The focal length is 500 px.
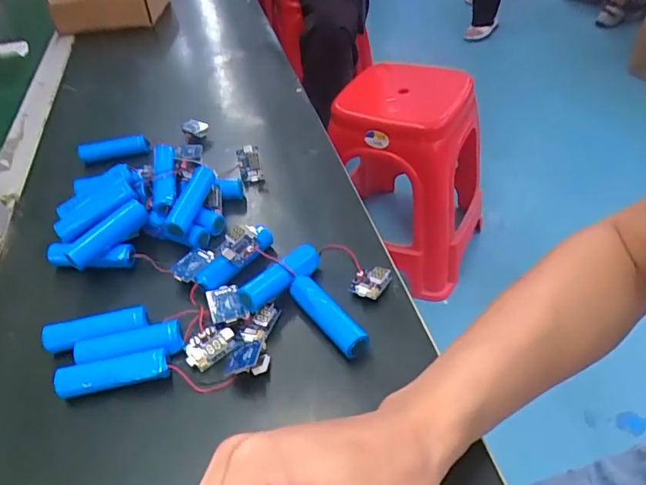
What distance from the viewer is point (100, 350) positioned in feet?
1.053

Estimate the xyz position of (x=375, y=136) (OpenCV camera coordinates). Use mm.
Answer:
(112, -226, 1067)

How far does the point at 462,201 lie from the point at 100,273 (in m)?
1.111

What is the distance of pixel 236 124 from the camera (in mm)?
886

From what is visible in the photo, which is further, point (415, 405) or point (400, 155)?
point (400, 155)

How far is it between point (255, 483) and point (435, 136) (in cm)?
96.1

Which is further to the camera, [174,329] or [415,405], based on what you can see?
[174,329]

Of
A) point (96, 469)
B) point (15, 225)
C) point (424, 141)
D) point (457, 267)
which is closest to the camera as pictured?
point (96, 469)

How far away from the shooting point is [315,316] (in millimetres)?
326

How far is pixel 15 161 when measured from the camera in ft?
1.734

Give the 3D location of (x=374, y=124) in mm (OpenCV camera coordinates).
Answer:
(111, -253, 1079)

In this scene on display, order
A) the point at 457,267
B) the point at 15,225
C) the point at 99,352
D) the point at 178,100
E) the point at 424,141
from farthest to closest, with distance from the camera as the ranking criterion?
1. the point at 457,267
2. the point at 424,141
3. the point at 178,100
4. the point at 15,225
5. the point at 99,352

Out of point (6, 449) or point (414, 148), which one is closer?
point (6, 449)

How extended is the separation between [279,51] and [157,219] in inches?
13.71

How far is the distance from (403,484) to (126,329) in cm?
21.5

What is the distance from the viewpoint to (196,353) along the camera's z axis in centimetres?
32.1

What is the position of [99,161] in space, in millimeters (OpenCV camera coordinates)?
(-222, -80, 499)

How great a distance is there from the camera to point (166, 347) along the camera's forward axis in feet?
1.054

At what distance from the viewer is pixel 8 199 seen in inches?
18.35

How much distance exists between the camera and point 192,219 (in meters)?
0.403

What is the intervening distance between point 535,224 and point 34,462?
1724mm

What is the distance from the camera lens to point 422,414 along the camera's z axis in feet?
0.730

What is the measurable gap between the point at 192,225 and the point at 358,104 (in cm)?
75.9
